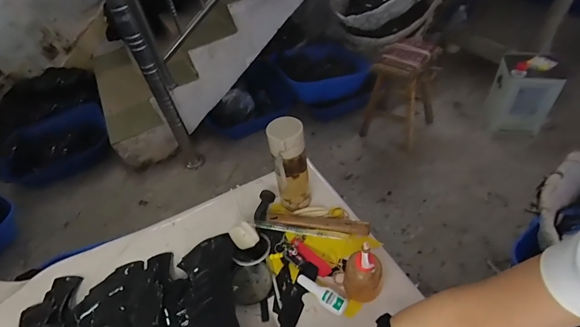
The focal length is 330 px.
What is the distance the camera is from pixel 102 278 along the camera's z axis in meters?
0.651

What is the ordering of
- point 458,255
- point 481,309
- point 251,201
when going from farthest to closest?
point 458,255
point 251,201
point 481,309

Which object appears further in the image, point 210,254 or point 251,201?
point 251,201

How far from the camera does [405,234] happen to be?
135.7 cm

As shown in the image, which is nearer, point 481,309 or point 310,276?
point 481,309

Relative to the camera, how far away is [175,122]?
1.601 metres

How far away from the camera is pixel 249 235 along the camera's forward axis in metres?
0.625

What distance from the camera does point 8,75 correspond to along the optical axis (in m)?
2.109

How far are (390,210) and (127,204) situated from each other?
4.153 feet

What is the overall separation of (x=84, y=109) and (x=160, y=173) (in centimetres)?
75.2

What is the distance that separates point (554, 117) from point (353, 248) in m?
1.521

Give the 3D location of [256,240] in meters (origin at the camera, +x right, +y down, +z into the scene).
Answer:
(-0.065, 0.147, 0.628)

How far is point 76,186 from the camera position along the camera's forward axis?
1.686 meters

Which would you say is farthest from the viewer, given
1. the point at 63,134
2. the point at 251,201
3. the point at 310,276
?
the point at 63,134

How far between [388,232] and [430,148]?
474 millimetres

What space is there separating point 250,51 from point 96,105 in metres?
1.059

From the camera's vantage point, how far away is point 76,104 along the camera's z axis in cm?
201.7

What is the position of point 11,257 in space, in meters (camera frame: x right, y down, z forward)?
(-1.211, 0.406, 1.428)

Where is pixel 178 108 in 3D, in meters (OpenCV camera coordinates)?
(-0.561, -0.274, 1.652)

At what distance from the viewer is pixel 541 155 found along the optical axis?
1.475 m

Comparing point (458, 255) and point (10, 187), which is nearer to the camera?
point (458, 255)

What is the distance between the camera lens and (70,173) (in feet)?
5.648

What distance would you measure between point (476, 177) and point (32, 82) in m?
2.467
